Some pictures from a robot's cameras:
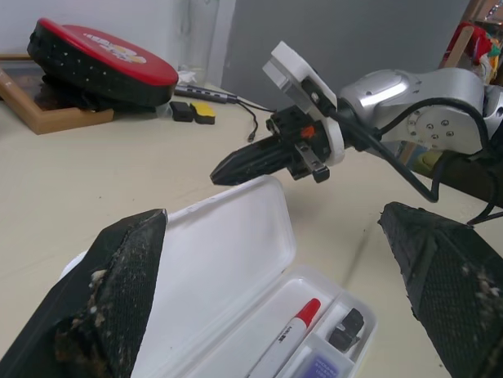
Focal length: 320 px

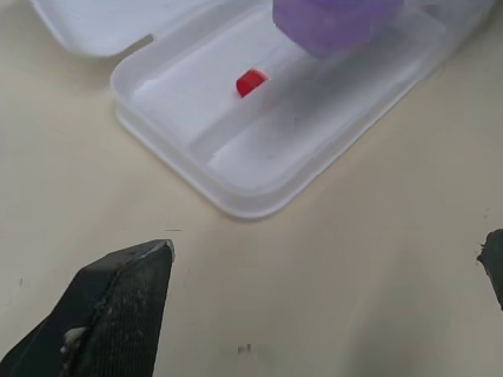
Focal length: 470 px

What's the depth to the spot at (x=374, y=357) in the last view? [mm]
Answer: 156 mm
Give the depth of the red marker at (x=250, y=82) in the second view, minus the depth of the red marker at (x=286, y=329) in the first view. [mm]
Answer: -44 mm
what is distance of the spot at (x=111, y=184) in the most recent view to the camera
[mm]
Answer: 202 mm
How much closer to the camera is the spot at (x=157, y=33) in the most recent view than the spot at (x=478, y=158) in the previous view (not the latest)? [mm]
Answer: 64 mm
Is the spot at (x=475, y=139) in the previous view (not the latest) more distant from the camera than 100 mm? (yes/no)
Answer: yes
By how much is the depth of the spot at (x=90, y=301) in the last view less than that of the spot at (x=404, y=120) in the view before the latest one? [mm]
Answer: 220 mm
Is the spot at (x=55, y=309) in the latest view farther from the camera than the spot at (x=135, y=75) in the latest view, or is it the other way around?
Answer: the spot at (x=135, y=75) in the latest view
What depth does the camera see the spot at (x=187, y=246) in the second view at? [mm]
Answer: 186 mm
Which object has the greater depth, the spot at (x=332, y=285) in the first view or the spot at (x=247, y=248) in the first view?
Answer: the spot at (x=332, y=285) in the first view
